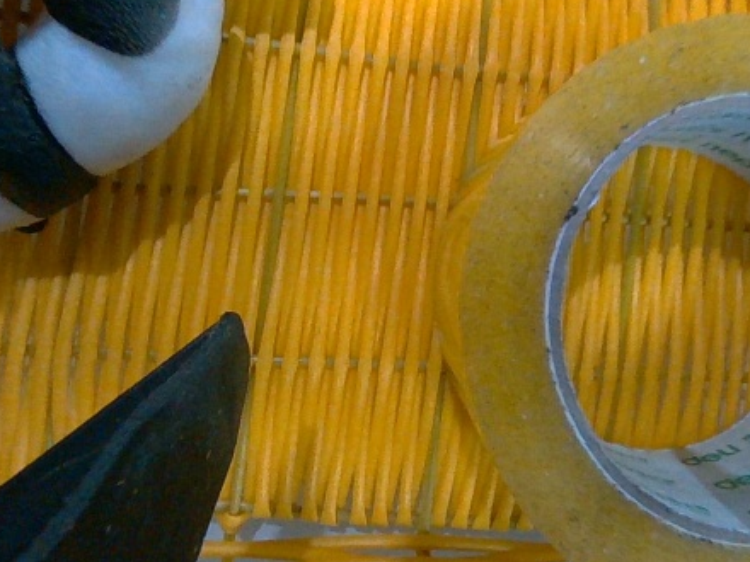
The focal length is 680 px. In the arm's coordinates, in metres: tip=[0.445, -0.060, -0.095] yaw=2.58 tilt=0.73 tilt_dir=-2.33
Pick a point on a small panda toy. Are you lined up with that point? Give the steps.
Small panda toy: pixel (89, 80)
Where the gripper would land if lowered straight down: (488, 341)
Offset right in the picture ~ -0.073 m
Offset up in the picture ~ 0.046 m
Picture right, in the arm's axes = (cos(yaw), sin(yaw)) = (cos(2.58), sin(2.58)) = (-0.846, 0.533)
Picture up, in the arm's axes = (-sin(yaw), cos(yaw)) = (-0.533, -0.846)
Move = offset right * picture right + offset up * picture up = -0.073 * (-0.846, 0.533) + 0.046 * (-0.533, -0.846) = (0.037, -0.078) m
Goal = tip + move = (0.445, -0.060) + (0.037, -0.078) = (0.482, -0.138) m
Length of the move = sqrt(0.037**2 + (-0.078)**2) = 0.086 m
Lined up (within 0.02 m)? 0.086 >= 0.02, so no
